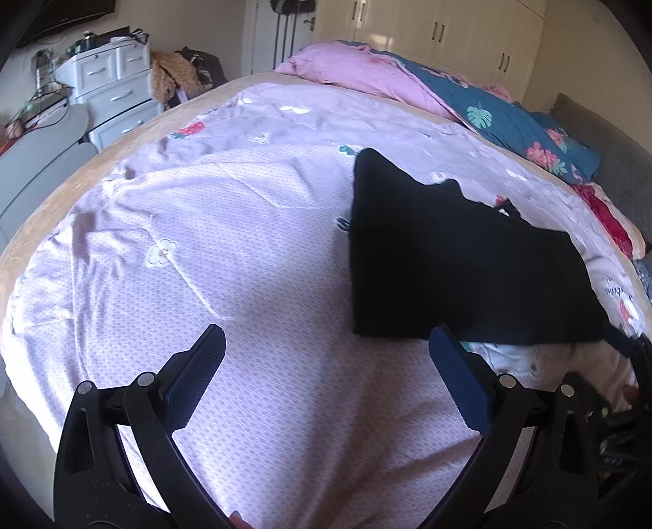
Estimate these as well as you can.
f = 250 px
Give me the direct distance from the spot at pixel (455, 149) to the spot at pixel (463, 66).
A) 236.8 cm B) 351.6 cm C) 522.0 cm
A) 236.8 cm
what depth is the spot at pixel (183, 388) at
A) 29.7 cm B) 62.7 cm C) 6.7 cm D) 14.1 cm
C) 6.7 cm
How far back from the lens is the spot at pixel (463, 66)?
A) 171.0 cm B) 86.8 cm
A) 171.0 cm
Tell me how far into the scene the spot at pixel (472, 128) sits, measured from the camera.
A) 134.7 cm B) 81.0 cm
B) 81.0 cm
Along the viewing direction, how far away is the spot at pixel (470, 276)?
A) 39.0 cm B) 21.2 cm
B) 21.2 cm
Does the spot at pixel (244, 249) or the spot at pixel (455, 149) sit farther from the camera?
A) the spot at pixel (244, 249) B) the spot at pixel (455, 149)
B) the spot at pixel (455, 149)
